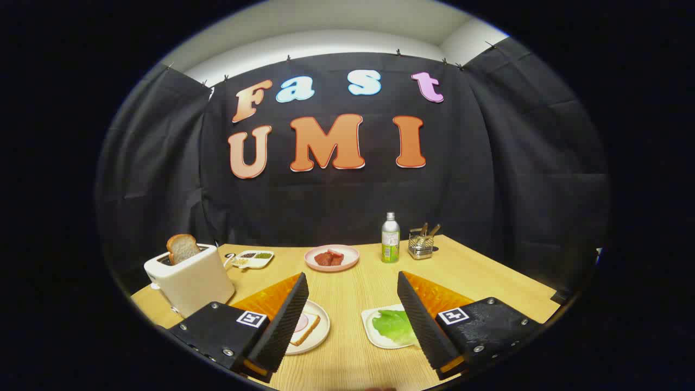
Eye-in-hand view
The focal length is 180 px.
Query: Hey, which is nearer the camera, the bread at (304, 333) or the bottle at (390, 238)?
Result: The bread is in front.
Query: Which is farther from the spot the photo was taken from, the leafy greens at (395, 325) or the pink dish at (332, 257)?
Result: The pink dish is further.
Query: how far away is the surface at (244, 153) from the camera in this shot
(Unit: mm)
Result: Depth: 869 mm.
